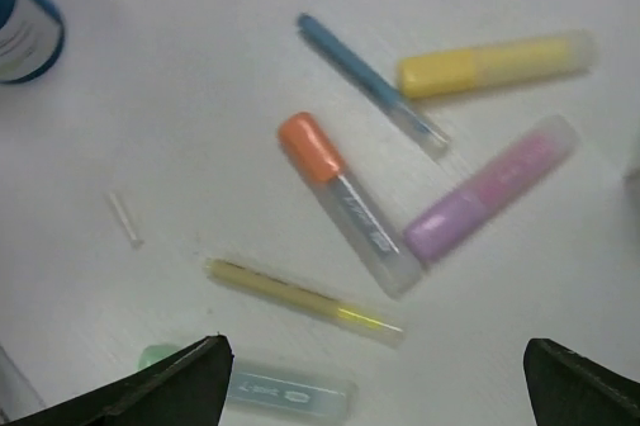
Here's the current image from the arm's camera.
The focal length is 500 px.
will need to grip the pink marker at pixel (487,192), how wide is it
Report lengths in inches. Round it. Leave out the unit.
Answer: 1
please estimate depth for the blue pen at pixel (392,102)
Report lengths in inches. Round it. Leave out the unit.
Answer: 12
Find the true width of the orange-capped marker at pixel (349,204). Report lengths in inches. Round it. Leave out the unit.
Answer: 1
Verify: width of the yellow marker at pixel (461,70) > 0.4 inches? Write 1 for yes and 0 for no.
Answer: 1
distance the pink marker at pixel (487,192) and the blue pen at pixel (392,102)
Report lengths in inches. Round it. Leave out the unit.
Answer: 3
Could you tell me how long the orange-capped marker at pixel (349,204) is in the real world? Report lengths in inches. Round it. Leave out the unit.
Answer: 5
